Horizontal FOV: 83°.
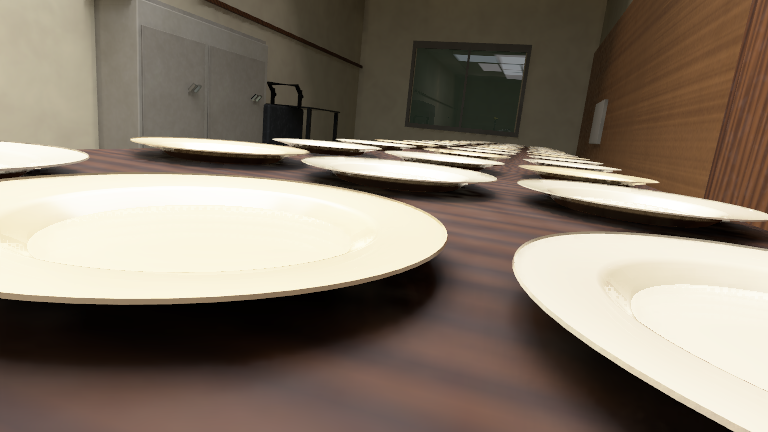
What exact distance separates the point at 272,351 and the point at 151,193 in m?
0.212

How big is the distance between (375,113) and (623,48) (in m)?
4.645

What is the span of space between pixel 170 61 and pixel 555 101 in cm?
600.0

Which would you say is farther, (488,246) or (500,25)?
(500,25)

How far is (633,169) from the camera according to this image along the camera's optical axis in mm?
3274

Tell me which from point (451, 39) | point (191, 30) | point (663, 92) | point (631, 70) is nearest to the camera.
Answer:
point (663, 92)

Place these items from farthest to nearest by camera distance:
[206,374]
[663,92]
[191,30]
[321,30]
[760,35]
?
1. [321,30]
2. [191,30]
3. [663,92]
4. [760,35]
5. [206,374]

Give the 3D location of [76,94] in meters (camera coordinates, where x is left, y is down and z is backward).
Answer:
(2.302, -0.909, -3.259)

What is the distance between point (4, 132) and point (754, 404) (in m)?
3.811

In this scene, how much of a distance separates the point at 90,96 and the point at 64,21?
0.532m

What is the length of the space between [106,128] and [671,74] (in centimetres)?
404.9

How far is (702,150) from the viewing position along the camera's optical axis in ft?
6.684

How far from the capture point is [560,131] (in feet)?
24.122

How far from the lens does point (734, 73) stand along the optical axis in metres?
1.715

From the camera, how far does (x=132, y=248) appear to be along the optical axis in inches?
8.08

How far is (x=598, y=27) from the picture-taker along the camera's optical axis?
693.7 centimetres

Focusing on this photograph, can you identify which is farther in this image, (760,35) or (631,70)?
(631,70)

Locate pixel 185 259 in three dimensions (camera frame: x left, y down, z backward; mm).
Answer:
(90, 20, -198)

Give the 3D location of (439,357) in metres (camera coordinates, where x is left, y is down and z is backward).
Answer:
(-0.018, 0.047, -0.143)

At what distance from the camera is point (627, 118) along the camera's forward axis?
12.354 feet

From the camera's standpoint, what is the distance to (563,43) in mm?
7128

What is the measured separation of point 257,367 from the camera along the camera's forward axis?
5.02 inches

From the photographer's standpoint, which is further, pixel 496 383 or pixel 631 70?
pixel 631 70
